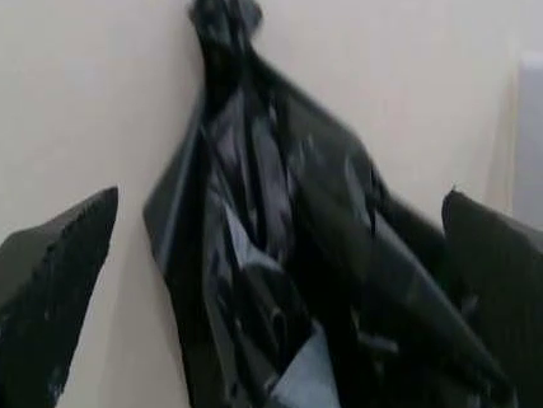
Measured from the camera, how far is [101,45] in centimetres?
36.2

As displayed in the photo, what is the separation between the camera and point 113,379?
0.42 metres

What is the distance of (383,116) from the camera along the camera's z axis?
58.6cm

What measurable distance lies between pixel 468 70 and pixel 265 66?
41.2 cm

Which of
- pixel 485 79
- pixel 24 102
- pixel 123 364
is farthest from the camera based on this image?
pixel 485 79

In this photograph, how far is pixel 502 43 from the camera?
2.368 feet

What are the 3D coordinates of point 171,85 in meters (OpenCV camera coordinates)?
(-0.100, -0.088, 0.405)

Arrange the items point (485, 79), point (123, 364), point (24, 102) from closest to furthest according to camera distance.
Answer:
point (24, 102) → point (123, 364) → point (485, 79)

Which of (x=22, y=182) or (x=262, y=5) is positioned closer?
(x=22, y=182)

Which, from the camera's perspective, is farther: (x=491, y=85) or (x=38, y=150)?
(x=491, y=85)

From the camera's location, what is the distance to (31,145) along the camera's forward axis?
34.3 cm

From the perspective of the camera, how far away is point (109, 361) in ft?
1.36

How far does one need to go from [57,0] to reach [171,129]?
132 millimetres

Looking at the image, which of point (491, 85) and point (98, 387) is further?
point (491, 85)

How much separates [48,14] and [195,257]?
202 mm

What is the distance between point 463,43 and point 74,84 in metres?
0.57

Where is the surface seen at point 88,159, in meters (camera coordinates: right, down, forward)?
(-0.170, -0.031, 0.372)

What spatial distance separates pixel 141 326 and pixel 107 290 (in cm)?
5.1

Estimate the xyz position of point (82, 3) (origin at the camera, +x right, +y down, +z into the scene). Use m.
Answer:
(-0.165, -0.131, 0.347)

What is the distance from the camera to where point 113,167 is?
1.267 feet

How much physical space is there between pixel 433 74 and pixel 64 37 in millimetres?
510

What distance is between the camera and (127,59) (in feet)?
1.24

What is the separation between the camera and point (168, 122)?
410 millimetres
